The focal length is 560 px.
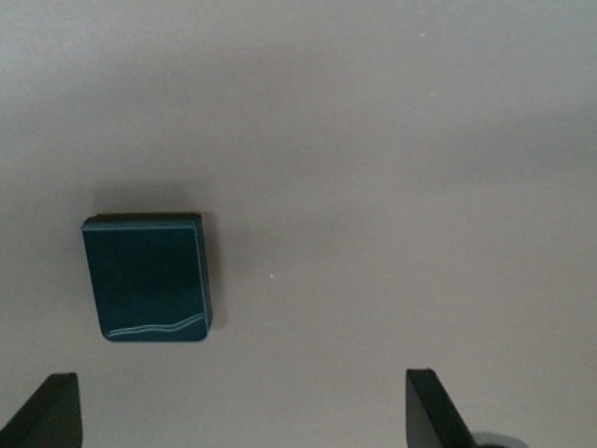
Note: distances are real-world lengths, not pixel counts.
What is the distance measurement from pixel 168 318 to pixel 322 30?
0.196m

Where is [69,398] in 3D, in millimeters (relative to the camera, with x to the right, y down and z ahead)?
(-59, 45, 144)

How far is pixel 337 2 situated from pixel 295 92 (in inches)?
2.09

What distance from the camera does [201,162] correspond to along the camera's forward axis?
1.065ft

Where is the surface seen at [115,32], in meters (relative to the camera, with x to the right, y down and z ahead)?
(-0.102, -0.107, 0.297)

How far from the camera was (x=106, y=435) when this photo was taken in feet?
1.345

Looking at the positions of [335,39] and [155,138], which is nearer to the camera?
[335,39]

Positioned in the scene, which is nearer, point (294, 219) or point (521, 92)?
point (521, 92)

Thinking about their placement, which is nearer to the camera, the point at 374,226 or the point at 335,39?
the point at 335,39

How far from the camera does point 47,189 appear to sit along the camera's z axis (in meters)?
0.336

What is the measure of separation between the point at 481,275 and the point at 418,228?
0.050 meters

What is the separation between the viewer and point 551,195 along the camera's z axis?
0.322 m

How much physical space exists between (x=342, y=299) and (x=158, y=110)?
0.533 feet

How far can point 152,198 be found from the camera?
335mm

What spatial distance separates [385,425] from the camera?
0.393 m

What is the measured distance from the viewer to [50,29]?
298 millimetres

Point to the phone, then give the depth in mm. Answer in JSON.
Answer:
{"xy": [148, 278], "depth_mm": 337}

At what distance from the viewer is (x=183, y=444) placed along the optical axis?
40.9cm
